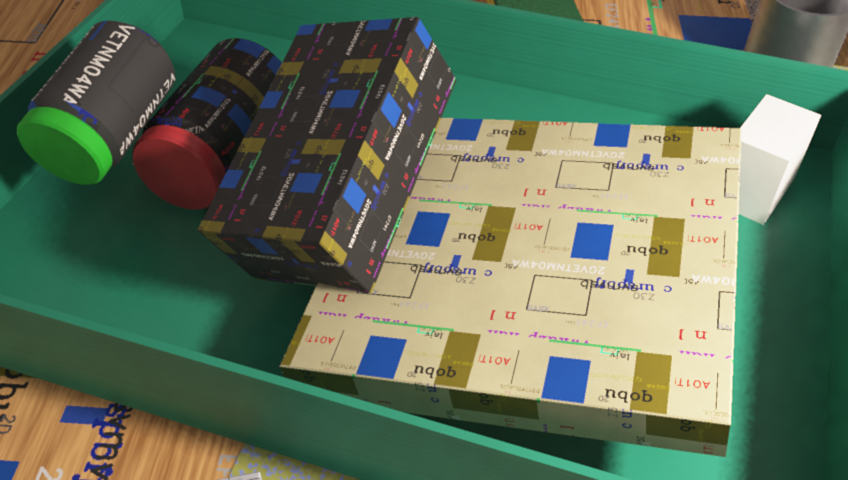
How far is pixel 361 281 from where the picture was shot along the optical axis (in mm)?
526

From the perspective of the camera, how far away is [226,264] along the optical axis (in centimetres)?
62.3

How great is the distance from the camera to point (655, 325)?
1.591 ft

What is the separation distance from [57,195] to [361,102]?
27.9 centimetres

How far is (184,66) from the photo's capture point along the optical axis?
78.7cm

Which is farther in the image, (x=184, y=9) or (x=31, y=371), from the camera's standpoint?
(x=184, y=9)

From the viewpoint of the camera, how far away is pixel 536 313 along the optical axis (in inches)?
19.85

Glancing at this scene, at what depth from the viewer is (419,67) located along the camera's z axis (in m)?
0.562

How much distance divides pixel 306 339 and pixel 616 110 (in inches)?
14.51

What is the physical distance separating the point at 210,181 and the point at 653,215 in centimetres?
30.3

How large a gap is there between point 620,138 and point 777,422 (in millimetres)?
207

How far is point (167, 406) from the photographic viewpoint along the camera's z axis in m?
0.527

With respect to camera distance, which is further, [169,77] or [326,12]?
[326,12]

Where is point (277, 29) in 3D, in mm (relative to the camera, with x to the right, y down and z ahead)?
(-135, -194, 814)

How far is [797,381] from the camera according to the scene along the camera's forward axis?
1.835 ft

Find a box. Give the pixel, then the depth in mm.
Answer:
(332, 154), 524 mm

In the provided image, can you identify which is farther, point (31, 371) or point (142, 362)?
point (31, 371)

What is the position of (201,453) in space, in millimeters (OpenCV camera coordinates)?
(-132, 126, 524)
